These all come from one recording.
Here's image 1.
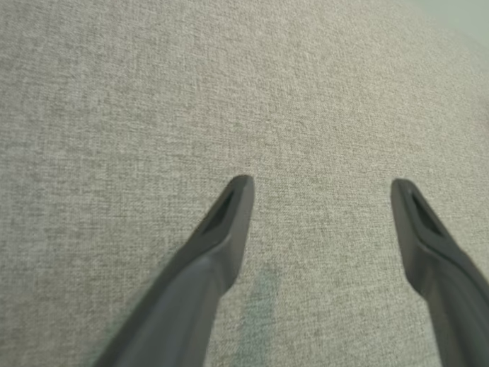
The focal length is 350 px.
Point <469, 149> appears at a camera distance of 26.9 cm.
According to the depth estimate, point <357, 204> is 18.5 cm from the camera.
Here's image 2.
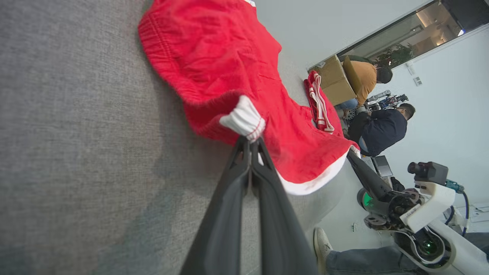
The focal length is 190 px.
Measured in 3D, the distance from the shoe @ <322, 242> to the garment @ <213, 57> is 101.9 cm.
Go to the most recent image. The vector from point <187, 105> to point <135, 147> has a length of 4.4 cm.
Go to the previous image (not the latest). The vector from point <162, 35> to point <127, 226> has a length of 9.3 cm.
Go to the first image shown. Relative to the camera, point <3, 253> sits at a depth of 11.6 cm.
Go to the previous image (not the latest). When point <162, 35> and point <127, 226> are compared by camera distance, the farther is point <162, 35>.
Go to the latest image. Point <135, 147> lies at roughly 11.6 cm from the camera.
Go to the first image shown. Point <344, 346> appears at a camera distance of 15.4 cm.
